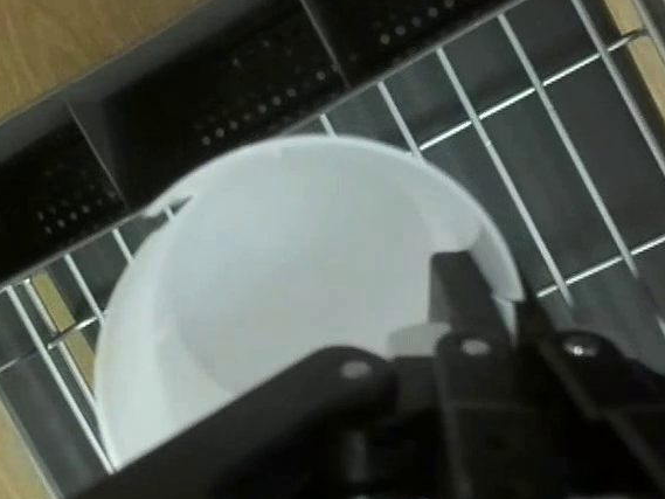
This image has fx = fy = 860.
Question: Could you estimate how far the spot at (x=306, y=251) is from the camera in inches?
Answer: I'd estimate 7.7 inches.

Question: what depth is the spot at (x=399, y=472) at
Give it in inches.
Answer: 5.0 inches from the camera.

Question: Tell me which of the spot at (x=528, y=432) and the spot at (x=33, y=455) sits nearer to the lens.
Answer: The spot at (x=528, y=432) is closer.

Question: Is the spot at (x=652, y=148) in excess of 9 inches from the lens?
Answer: yes

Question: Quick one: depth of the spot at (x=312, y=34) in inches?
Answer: That's 15.3 inches.

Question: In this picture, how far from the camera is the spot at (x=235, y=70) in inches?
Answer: Around 15.5 inches.

